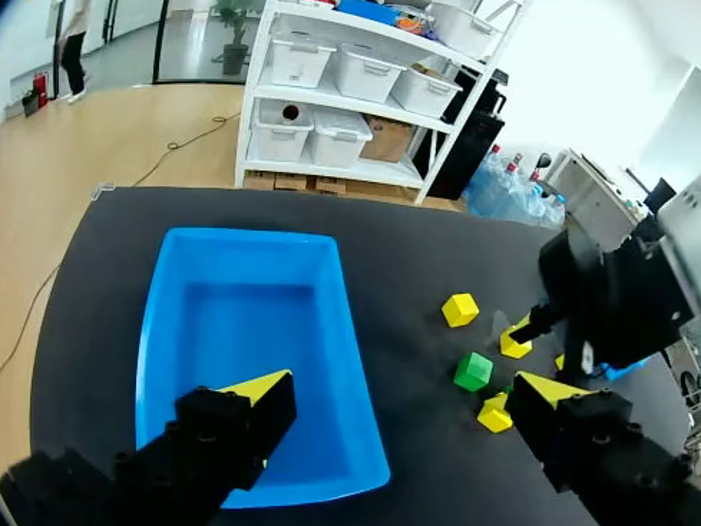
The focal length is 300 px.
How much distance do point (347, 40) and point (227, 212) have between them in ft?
5.283

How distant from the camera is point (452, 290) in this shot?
401 mm

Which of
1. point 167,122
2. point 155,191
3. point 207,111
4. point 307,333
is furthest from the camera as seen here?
point 207,111

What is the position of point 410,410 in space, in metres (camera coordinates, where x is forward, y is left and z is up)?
(0.272, -0.056, -0.148)

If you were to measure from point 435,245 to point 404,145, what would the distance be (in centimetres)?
142.4

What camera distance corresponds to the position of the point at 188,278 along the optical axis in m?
0.292

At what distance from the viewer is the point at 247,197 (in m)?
0.404

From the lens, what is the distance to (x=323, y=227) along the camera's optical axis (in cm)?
41.0

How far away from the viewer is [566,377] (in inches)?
6.49

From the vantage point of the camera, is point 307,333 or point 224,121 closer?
point 307,333

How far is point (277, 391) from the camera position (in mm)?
96

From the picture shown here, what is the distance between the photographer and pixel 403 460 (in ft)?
0.767

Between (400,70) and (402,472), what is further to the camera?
(400,70)

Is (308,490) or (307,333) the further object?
(307,333)

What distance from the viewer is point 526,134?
1.927 metres

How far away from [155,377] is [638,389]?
762 millimetres

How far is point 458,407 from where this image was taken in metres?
0.284

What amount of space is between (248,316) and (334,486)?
7.38 inches

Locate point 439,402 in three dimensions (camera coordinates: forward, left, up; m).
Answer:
(0.285, -0.089, -0.148)

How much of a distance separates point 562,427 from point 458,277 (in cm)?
37.7

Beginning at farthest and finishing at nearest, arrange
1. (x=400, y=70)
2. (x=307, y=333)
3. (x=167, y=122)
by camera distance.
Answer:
(x=167, y=122) > (x=400, y=70) > (x=307, y=333)

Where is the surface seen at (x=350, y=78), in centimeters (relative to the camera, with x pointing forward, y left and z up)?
(123.5, 3.3, 86.7)

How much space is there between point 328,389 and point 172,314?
164 mm
